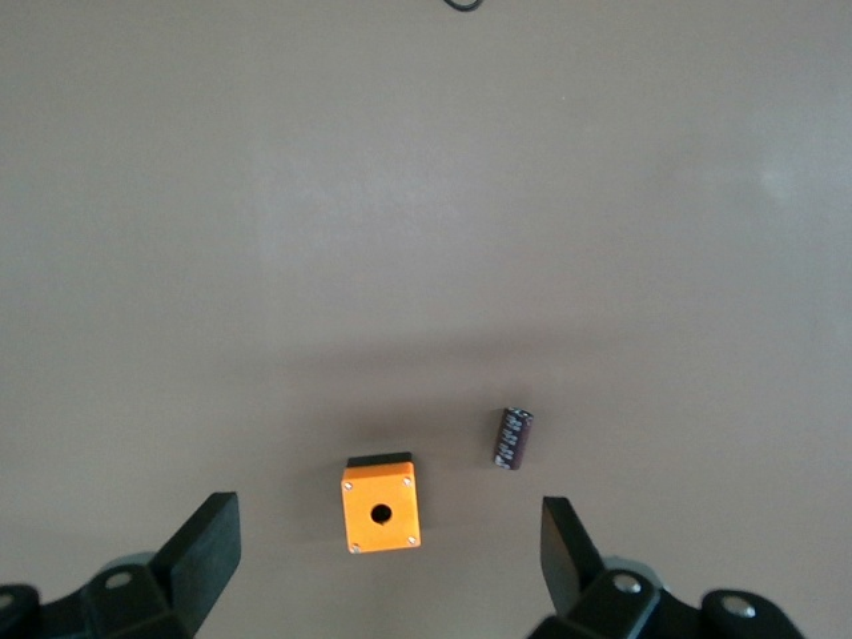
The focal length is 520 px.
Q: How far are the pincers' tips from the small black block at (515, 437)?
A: 41.1 cm.
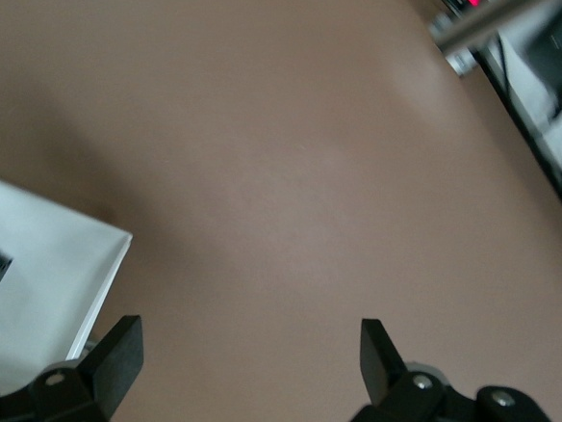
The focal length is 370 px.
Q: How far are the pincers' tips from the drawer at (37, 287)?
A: 28.6 cm.
